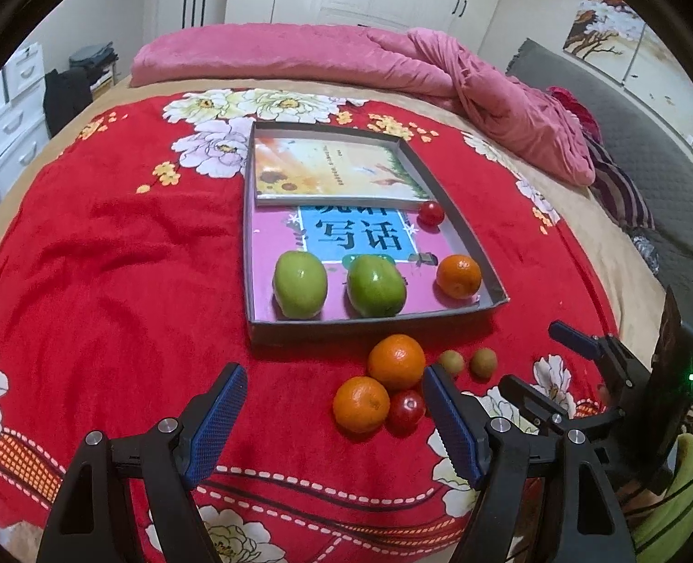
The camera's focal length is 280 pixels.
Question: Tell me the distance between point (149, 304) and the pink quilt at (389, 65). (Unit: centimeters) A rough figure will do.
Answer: Approximately 79 centimeters.

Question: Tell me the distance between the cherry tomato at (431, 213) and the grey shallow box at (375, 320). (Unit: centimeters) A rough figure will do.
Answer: Approximately 17 centimeters.

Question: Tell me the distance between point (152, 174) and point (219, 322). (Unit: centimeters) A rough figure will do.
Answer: Approximately 21 centimeters.

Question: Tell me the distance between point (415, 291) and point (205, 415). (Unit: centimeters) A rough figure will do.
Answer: Approximately 21 centimeters.

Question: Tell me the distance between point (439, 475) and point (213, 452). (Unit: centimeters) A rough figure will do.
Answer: Approximately 17 centimeters.

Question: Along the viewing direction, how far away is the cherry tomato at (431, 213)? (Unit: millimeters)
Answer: Depth: 301 millimeters.

